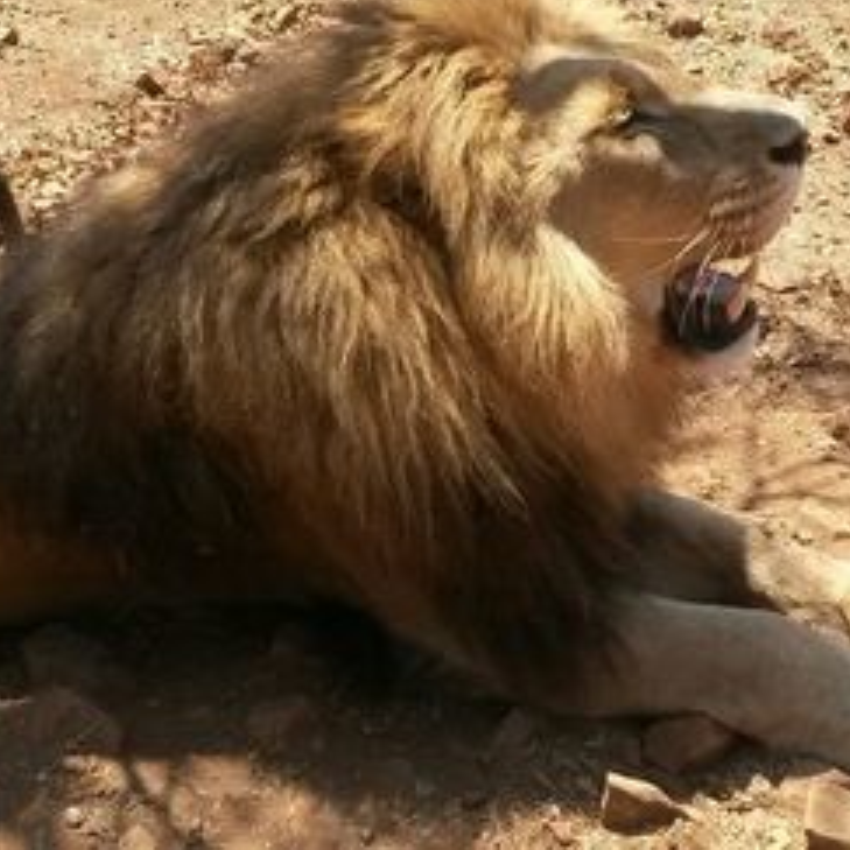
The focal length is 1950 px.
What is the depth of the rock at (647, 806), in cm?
271.1
